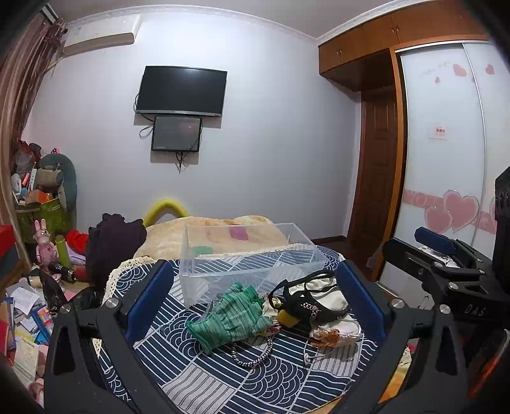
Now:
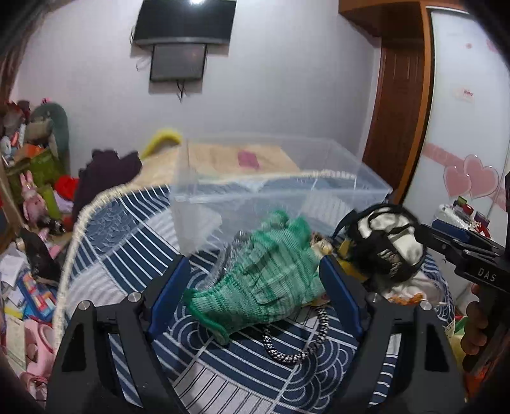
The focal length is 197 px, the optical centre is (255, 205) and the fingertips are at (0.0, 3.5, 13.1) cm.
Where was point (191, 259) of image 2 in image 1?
[190, 308]
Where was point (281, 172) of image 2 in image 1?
[258, 248]
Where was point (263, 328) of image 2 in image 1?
[232, 347]
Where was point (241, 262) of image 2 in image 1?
[216, 308]
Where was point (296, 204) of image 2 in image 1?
[262, 275]
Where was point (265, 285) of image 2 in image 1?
[228, 320]
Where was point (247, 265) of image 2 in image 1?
[218, 309]
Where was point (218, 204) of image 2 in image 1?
[206, 278]
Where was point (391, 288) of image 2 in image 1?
[318, 326]
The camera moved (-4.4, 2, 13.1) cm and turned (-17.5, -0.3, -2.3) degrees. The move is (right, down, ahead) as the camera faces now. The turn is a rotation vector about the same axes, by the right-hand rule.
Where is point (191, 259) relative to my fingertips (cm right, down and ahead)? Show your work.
Match in image 1: (190, 308)
Lens distortion: too large to triangulate
Estimated depth ≈ 18.5 cm
Right of the camera ≈ -6.4 cm
Down from the camera ≈ 5.4 cm
Offset = (right, down, depth) - fingertips = (-6.4, 5.4, 18.5) - (0.0, 3.5, 13.1) = (-6.4, 1.9, 5.4) cm
Between the fingers? no
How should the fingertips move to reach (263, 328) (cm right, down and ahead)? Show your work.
Match in image 1: (232, 347)
Lens distortion: too large to triangulate
Estimated depth ≈ 13.9 cm
Right of the camera ≈ 0.7 cm
Down from the camera ≈ 10.2 cm
Offset = (right, down, depth) - fingertips = (0.7, 10.2, 13.9) - (0.0, 3.5, 13.1) = (0.7, 6.7, 0.8) cm
Between the fingers? no
